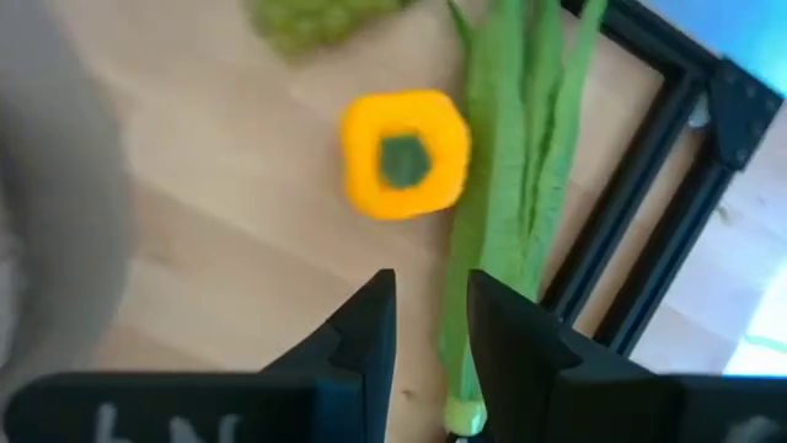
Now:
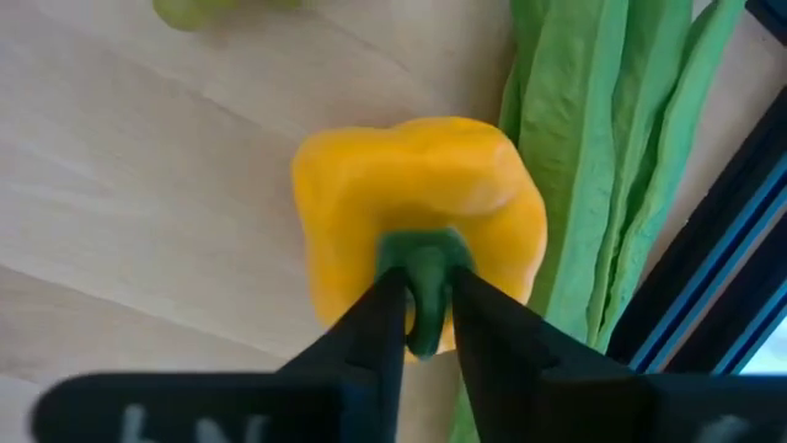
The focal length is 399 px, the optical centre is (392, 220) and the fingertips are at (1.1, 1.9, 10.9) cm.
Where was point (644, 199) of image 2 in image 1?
[550, 148]
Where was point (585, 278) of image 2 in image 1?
[513, 192]
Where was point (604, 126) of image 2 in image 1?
[513, 99]
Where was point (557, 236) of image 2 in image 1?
[488, 163]
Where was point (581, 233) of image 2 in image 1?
[505, 161]
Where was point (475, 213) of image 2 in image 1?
[431, 128]
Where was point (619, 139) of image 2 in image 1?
[526, 110]
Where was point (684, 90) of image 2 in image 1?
[564, 82]
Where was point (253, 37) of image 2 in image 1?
[323, 66]
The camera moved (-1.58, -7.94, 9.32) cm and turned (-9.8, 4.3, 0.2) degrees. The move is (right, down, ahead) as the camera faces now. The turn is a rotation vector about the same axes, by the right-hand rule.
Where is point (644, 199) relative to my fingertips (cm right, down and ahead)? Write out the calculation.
Match in image 1: (550, 148)
Lens distortion: small
Corrected for the turn = (550, 148) rotated by (9.8, -4.3, -0.2) degrees = (522, 77)
Parallax in x = 522 - 644 = -122 px
Pixels from centre = 522 - 392 = 130 px
Depth = (focal length × move right - pixels from centre × move ahead) / parallax = (399 × (-1.58) - 130 × 9.32) / (-122) = (-630.42 - 1211.6) / (-122) = -1842.02 / (-122) = 15.1 cm
Right of the camera ≈ 9.7 cm
Down from the camera ≈ -0.8 cm
From the fingertips = (right, down, depth) - fingertips = (9.7, -0.8, 15.1) - (1.1, 1.9, 10.9) = (8.6, -2.7, 4.2) cm
If I closed now, would that point be between the fingertips? no
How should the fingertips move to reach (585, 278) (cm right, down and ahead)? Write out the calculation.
Match in image 1: (513, 192)
Lens distortion: small
Corrected for the turn = (513, 192) rotated by (9.8, -4.3, -0.2) degrees = (483, 123)
Parallax in y = 123 - 278 = -155 px
Pixels from centre = 123 - 220 = -97 px
Depth = (focal length × move down - pixels from centre × move ahead) / parallax = (399 × (-7.94) - (-97) × 9.32) / (-155) = (-3168.06 - (-904.04)) / (-155) = -2264.02 / (-155) = 14.6 cm
Right of the camera = (x - centre x) × depth / focal length = (585 - 392) × 14.6 / 399 = 7.1 cm
Down from the camera = (y - centre y) × depth / focal length = (278 - 220) × 14.6 / 399 = 2.1 cm
From the fingertips = (right, down, depth) - fingertips = (7.1, 2.1, 14.6) - (1.1, 1.9, 10.9) = (6.0, 0.2, 3.7) cm
If I closed now, would that point be between the fingertips? no
